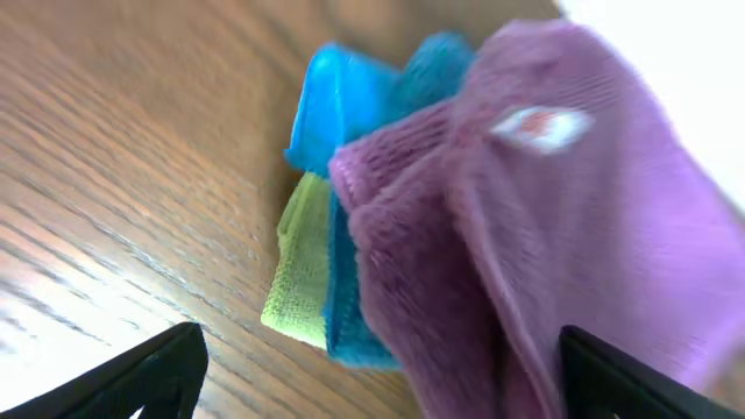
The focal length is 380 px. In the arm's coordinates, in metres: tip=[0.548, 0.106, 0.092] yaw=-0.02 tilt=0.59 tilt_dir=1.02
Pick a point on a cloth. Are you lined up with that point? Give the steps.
Cloth: pixel (296, 300)
Going straight down, the gripper lands at: (335, 310)
Gap right in the picture ~ -0.010 m
Gap up in the picture ~ -0.001 m
Picture right, in the arm's axes = (cos(yaw), sin(yaw)) = (cos(-0.02), sin(-0.02)) = (1.000, -0.020)
Picture up, in the arm's axes = (-sin(yaw), cos(yaw)) = (0.020, 1.000)
Move = gap right * picture right + gap up * picture up = -0.010 * (1.000, -0.020) + (-0.001) * (0.020, 1.000) = (-0.010, -0.001) m
Target = tip + move = (0.548, 0.106) + (-0.010, -0.001) = (0.538, 0.105) m
Length of the move = sqrt((-0.010)**2 + (-0.001)**2) = 0.010 m
Lined up (within 0.02 m)? 0.010 < 0.02, so yes
